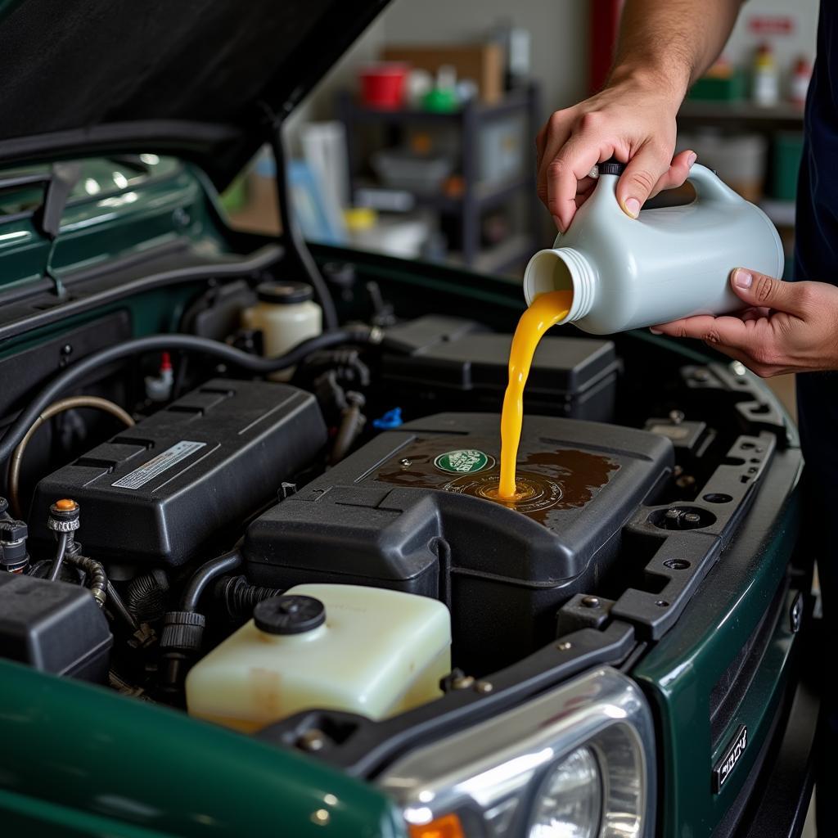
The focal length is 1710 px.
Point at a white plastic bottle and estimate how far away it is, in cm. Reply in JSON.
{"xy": [324, 658], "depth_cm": 147.4}
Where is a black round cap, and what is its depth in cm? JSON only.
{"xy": [289, 614], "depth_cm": 150.8}
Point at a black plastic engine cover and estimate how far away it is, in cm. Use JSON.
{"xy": [465, 527], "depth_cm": 166.3}
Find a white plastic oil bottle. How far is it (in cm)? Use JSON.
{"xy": [655, 256], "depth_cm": 170.2}
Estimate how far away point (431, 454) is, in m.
1.830
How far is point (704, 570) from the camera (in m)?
1.670
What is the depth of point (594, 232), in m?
1.701
